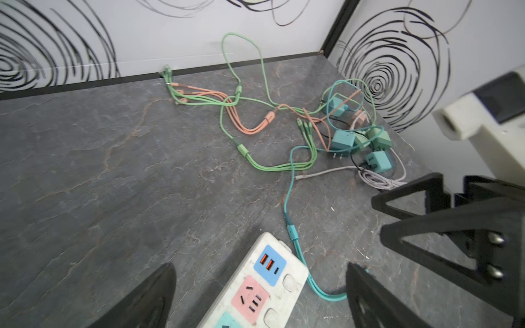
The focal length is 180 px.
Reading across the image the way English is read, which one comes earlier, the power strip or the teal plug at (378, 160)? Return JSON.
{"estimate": "the power strip"}
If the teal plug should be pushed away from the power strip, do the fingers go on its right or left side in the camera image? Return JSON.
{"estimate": "left"}
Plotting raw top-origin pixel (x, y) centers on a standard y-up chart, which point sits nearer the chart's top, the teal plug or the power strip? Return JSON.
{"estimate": "the power strip"}
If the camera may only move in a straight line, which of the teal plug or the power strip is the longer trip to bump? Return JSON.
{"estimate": "the teal plug"}
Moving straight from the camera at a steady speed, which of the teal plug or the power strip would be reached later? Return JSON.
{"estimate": "the teal plug"}
